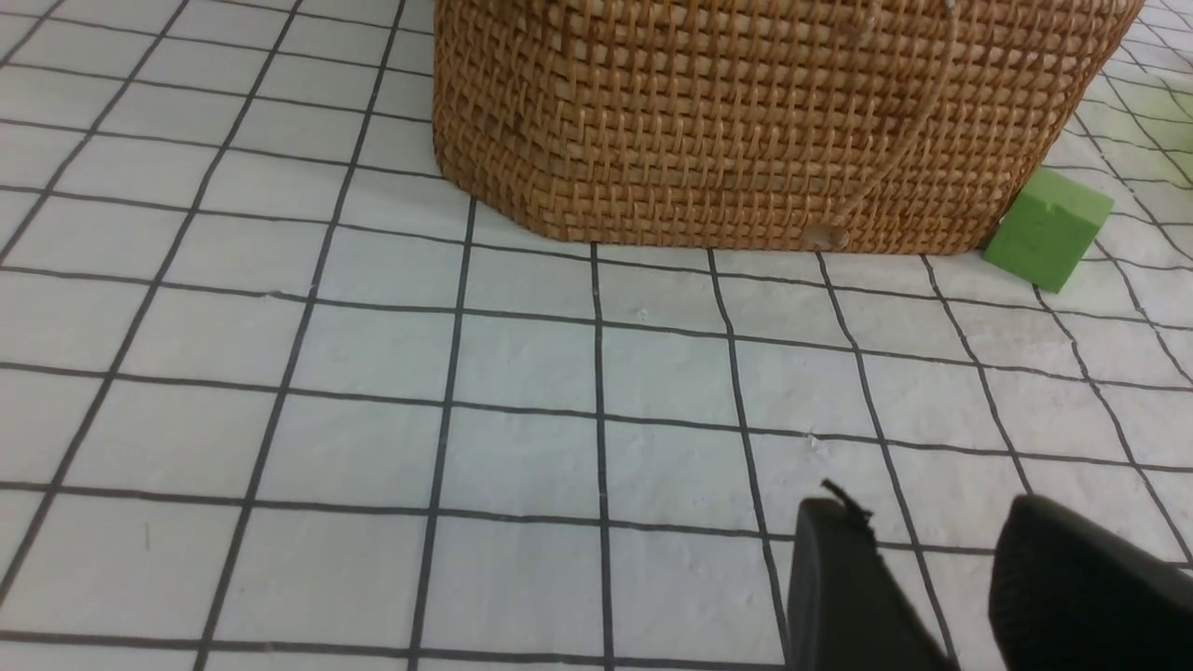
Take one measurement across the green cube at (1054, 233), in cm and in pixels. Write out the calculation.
Physical span ≈ 3.6 cm
Edges: (1010, 206), (1085, 252)
Span in the image = sqrt((1085 - 1010)^2 + (252 - 206)^2) = 88 px
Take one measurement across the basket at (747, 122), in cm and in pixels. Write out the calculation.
Physical span ≈ 24.6 cm
Edges: (432, 127), (1062, 127)
Span in the image = 1062 - 432 = 630 px
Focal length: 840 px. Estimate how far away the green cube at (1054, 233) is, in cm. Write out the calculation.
Depth = focal length * physical span / span in the image = 840 * 3.6 / 88 = 34.4 cm
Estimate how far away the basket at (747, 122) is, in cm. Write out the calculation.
Depth = focal length * physical span / span in the image = 840 * 24.6 / 630 = 32.8 cm
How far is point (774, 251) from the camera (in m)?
0.35
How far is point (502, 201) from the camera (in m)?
0.33
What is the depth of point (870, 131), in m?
0.31
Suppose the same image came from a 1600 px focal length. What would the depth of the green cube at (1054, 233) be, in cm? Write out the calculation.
Depth = focal length * physical span / span in the image = 1600 * 3.6 / 88 = 65.5 cm
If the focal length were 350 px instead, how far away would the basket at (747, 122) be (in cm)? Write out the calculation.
Depth = focal length * physical span / span in the image = 350 * 24.6 / 630 = 13.7 cm
